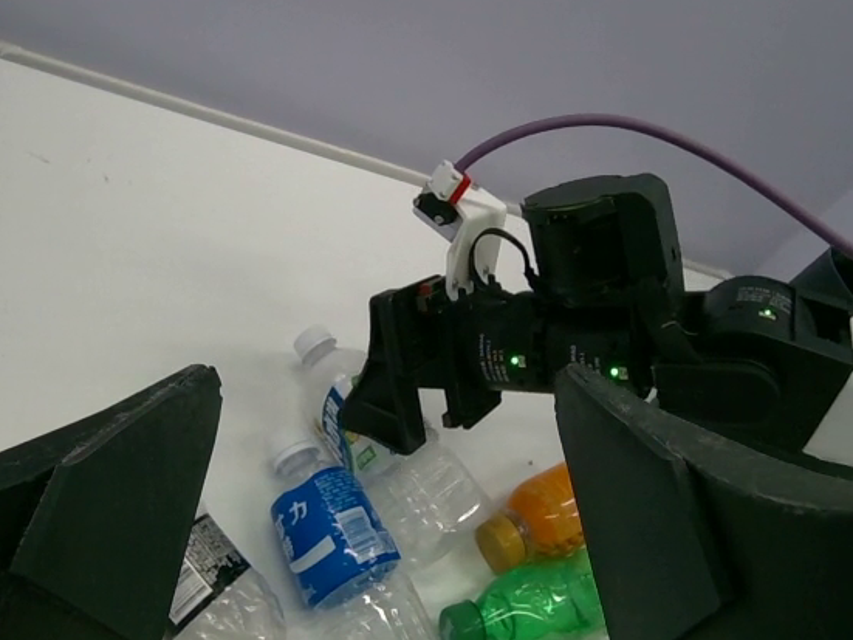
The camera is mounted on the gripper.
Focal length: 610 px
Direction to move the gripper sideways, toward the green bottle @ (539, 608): right.
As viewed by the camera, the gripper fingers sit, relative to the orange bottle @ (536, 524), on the left.
